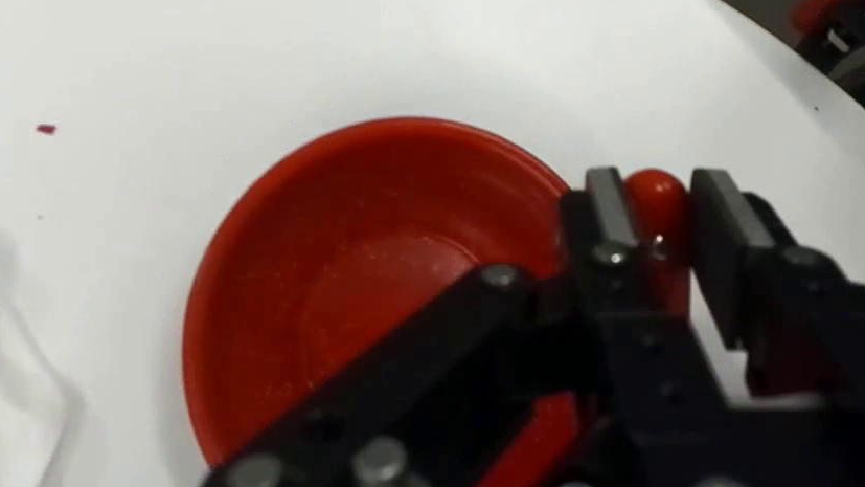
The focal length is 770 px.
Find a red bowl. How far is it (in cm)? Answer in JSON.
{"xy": [410, 200], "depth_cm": 32.4}
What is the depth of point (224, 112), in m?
0.348
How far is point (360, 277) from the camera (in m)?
0.326
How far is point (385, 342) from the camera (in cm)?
10.1
